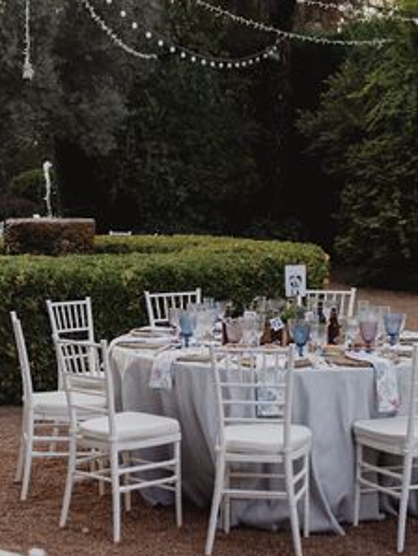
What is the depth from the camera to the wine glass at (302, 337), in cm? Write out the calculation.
Edges: (302, 317), (299, 356)
Physical span across the line of sight ≈ 19.1 cm
Span in pixels = sqrt((302 - 299)^2 + (356 - 317)^2) = 39 px
Focal length ≈ 1260 px
Depth = focal length * physical span / span in pixels = 1260 * 19.1 / 39 = 617.1 cm
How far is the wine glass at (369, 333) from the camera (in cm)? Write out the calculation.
Edges: (369, 309), (367, 352)
Physical span across the line of sight ≈ 21.5 cm
Span in pixels = sqrt((369 - 367)^2 + (352 - 309)^2) = 43 px
Depth = focal length * physical span / span in pixels = 1260 * 21.5 / 43 = 630.0 cm
